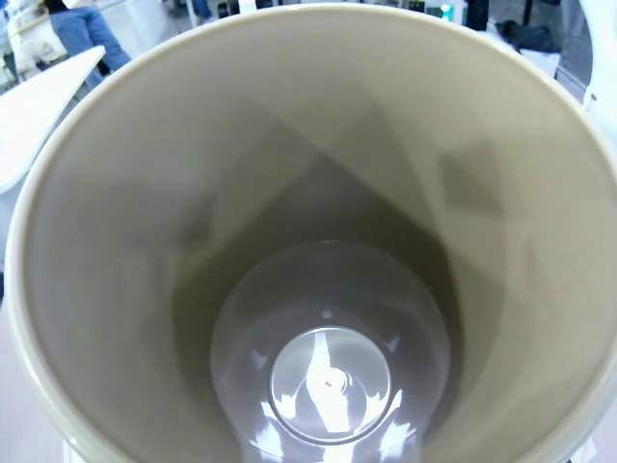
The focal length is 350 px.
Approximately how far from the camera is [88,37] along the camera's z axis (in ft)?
5.08

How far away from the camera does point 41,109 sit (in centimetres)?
62.9

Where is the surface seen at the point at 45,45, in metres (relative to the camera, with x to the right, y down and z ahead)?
(-2.283, -1.746, 1.928)

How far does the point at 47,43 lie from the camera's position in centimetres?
194.1

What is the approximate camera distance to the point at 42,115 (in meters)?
0.61

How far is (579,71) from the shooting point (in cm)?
189.7

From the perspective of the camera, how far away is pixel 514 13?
6.232 feet

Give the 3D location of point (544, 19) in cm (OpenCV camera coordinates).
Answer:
(175.3, -176.7, 180.8)

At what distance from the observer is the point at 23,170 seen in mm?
471

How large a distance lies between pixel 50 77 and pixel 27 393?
1.04 m

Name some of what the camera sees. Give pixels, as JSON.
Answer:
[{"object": "brown cup", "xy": [318, 290]}]

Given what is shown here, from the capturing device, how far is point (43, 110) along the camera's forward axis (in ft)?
2.04
